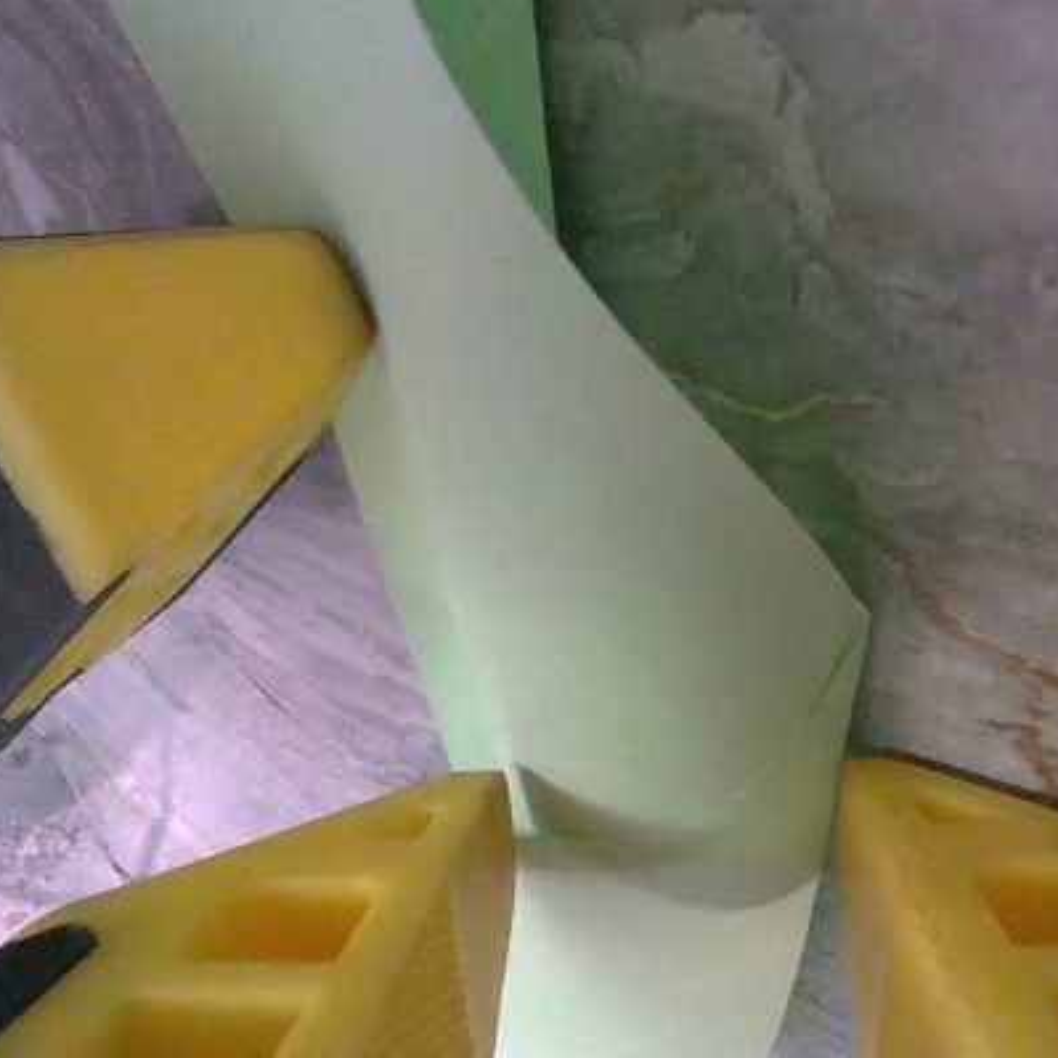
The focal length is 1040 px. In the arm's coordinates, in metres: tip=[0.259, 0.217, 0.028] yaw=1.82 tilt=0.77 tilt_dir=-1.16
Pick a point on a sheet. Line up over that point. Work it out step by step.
Sheet: pixel (582, 582)
Spot straight below the gripper: (716, 777)
Offset right in the image ≈ -0.016 m
Offset up in the image ≈ 0.014 m
Image right, in the arm's axes = (cos(yaw), sin(yaw)) = (cos(1.82), sin(1.82)) = (-0.247, 0.969)
Image up, in the arm's axes = (-sin(yaw), cos(yaw)) = (-0.969, -0.247)
Move = offset right × image right + offset up × image up = -0.016 × (-0.247, 0.969) + 0.014 × (-0.969, -0.247) = (-0.010, -0.019) m
Target = tip + move = (0.259, 0.217) + (-0.010, -0.019) = (0.249, 0.198) m
Distance to move = √((-0.010)² + (-0.019)²) = 0.021 m
Lined up already (within 0.02 m)? 0.021 ≥ 0.02, so no
